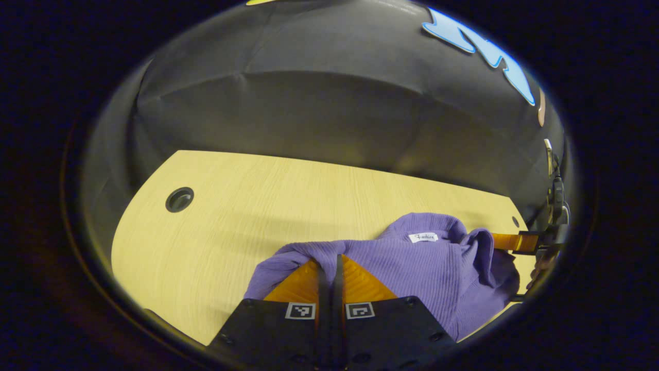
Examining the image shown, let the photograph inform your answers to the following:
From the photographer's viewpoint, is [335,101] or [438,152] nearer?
[335,101]

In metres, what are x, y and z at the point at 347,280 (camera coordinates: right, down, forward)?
(0.013, 0.072, 0.099)

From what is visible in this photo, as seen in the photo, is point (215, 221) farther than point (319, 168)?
No

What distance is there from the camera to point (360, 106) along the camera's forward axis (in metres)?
0.24

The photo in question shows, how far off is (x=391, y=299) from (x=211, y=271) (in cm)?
19.9

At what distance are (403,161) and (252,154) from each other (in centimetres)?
32.9

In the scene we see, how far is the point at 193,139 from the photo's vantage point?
31.8cm

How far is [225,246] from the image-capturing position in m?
0.17

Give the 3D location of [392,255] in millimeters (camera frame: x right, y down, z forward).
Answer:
(66, 78, 151)

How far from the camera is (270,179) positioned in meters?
0.28

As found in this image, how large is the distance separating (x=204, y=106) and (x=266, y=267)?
402mm

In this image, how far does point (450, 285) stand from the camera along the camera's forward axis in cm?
11.6

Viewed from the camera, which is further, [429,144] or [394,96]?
[429,144]

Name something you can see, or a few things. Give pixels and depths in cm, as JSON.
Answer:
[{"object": "counter", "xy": [247, 206], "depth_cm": 22.7}, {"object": "purple garment", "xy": [412, 268], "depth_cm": 14.1}]

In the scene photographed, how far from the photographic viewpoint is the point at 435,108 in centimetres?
22.0

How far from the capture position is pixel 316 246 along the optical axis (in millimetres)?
137

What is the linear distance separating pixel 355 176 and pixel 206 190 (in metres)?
0.28

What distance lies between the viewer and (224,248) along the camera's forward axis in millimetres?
169
